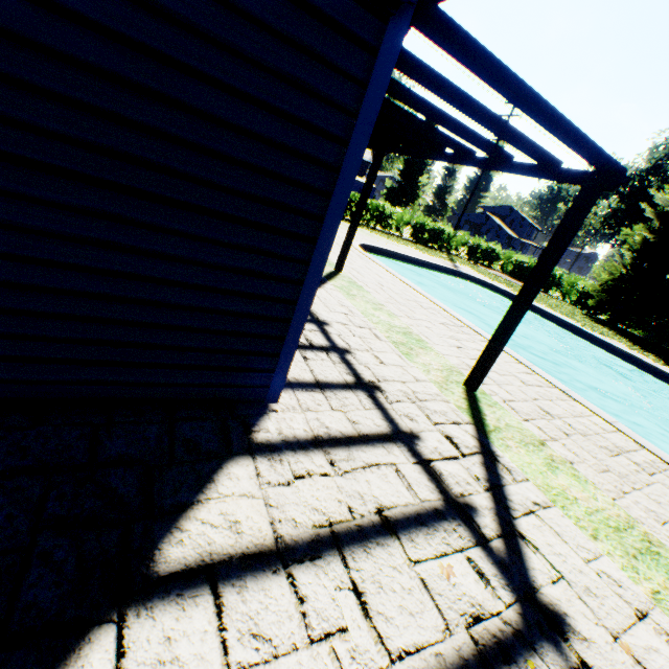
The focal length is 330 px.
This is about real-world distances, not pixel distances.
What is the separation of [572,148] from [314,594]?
442cm

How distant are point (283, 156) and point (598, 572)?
12.7 ft

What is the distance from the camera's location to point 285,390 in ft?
10.9

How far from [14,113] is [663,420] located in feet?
58.7

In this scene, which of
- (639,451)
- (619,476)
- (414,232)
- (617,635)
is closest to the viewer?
(617,635)

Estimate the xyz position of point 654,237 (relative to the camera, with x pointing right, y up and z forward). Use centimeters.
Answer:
(1874, 565, 1956)

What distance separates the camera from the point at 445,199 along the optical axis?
6762 centimetres

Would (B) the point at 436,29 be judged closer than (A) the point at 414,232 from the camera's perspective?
Yes

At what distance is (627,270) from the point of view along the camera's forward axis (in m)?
20.0

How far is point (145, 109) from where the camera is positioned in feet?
5.63

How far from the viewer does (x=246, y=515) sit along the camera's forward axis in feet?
6.77

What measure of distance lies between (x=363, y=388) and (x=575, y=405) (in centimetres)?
442

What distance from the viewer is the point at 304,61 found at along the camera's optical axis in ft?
6.17

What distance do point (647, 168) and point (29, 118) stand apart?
43911mm

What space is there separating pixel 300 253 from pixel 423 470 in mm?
2160

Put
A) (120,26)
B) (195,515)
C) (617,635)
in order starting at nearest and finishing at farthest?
(120,26)
(195,515)
(617,635)

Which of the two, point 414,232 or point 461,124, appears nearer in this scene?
point 461,124

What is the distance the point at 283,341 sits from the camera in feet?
9.18

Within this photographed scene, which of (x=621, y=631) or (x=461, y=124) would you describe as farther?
(x=461, y=124)

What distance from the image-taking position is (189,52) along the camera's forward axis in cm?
167

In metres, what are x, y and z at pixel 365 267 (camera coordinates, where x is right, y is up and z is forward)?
(0.96, 2.09, 10.39)

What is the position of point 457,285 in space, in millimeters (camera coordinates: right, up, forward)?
(6977, 2761, 19000)

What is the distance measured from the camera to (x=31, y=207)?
1.73 meters
